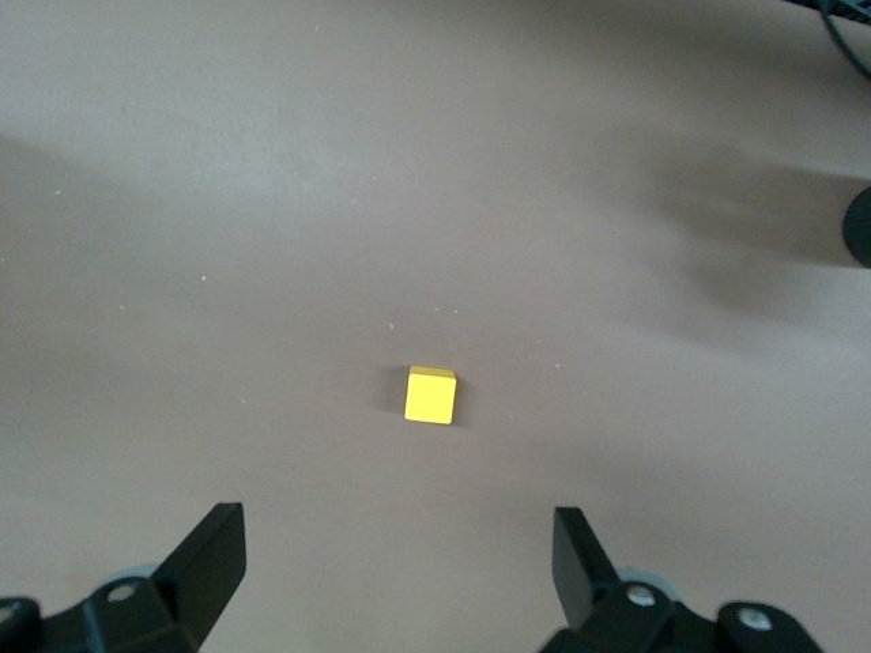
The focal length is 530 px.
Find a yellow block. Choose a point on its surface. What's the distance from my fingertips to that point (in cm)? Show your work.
Where the fingertips would meet: pixel (404, 520), depth ≈ 16.4 cm
Yellow block: pixel (430, 395), depth ≈ 55.8 cm
Forward = object depth - fingertip depth = 55.8 - 16.4 = 39.4 cm
Right of the fingertips ≈ 0.2 cm
Down from the fingertips ≈ 1.1 cm
Distance = √(forward² + right² + down²) = √(39.4² + 0.2² + 1.1²) = 39.4 cm
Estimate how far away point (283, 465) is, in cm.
61.9
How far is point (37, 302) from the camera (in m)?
0.604
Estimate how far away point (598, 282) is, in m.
0.588
